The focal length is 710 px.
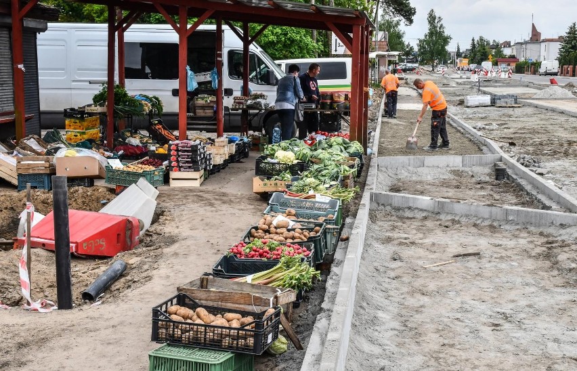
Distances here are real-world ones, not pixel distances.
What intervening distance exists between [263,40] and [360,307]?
85.6 feet

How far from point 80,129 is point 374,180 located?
270 inches

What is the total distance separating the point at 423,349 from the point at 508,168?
9577 millimetres

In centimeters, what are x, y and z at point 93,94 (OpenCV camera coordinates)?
(-517, -242, 1895)

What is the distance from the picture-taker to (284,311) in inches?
221

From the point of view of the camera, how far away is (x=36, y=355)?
5109mm

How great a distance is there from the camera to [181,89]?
12.4 metres

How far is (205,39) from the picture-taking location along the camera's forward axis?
19.1 m

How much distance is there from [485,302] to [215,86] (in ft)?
34.5

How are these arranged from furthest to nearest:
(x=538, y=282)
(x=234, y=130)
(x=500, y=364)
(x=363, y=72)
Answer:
(x=234, y=130)
(x=363, y=72)
(x=538, y=282)
(x=500, y=364)

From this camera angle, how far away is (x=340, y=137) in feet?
49.4

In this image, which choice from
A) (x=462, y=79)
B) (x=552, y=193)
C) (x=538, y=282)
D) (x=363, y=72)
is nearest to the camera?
(x=538, y=282)

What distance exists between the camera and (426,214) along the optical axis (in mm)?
10672

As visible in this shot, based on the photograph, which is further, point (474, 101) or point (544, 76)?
point (544, 76)

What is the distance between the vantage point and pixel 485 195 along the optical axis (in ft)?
40.4

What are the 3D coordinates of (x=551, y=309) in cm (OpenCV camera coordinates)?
(239, 112, 648)

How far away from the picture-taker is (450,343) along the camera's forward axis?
223 inches

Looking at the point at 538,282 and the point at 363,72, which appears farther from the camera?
the point at 363,72

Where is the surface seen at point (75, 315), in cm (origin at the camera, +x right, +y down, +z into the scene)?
(-182, 111, 608)

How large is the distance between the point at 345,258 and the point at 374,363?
1882 mm

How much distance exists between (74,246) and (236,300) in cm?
342

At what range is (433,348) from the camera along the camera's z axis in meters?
5.57

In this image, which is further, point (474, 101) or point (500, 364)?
point (474, 101)
